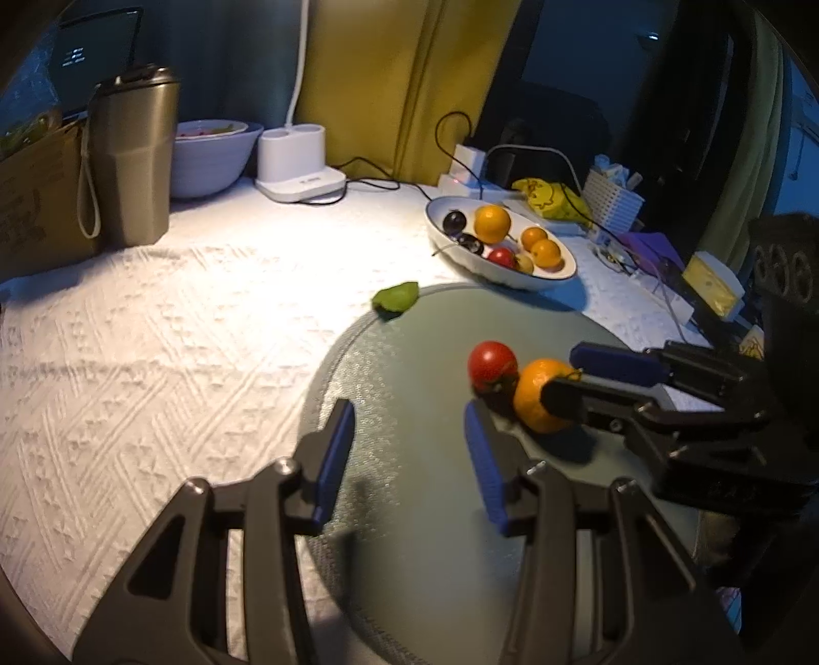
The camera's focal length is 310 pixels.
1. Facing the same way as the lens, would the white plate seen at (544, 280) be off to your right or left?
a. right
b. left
a.
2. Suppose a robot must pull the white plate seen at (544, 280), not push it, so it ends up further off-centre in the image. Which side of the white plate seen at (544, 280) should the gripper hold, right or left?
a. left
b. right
b.
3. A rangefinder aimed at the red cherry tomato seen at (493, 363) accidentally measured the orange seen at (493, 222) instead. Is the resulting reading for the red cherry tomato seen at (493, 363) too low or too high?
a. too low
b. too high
b.
